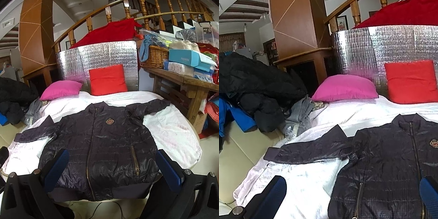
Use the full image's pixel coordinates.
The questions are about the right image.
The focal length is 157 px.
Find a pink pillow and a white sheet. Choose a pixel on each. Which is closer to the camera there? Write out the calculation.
Pink pillow: pixel (345, 88), depth ≈ 92.7 cm
White sheet: pixel (301, 181), depth ≈ 52.5 cm
Depths: 52.5 < 92.7
Answer: white sheet
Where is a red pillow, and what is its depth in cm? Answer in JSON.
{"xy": [412, 81], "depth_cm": 112.6}
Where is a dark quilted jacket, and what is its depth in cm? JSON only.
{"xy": [414, 173], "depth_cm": 45.8}
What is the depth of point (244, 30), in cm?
319.3
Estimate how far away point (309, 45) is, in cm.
103.5
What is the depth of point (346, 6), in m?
1.06
